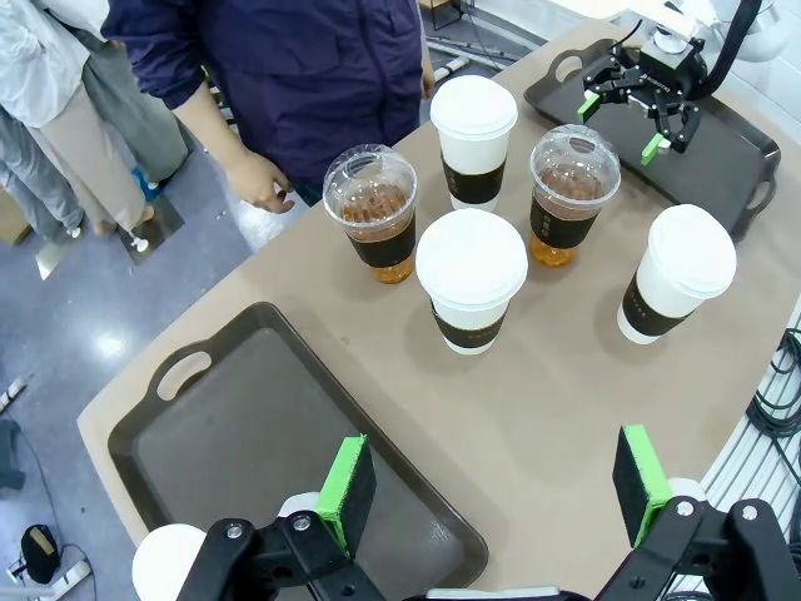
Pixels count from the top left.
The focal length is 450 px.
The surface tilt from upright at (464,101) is 85°.
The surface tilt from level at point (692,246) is 3°.
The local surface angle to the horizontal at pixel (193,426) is 1°.
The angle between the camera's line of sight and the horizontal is 63°.
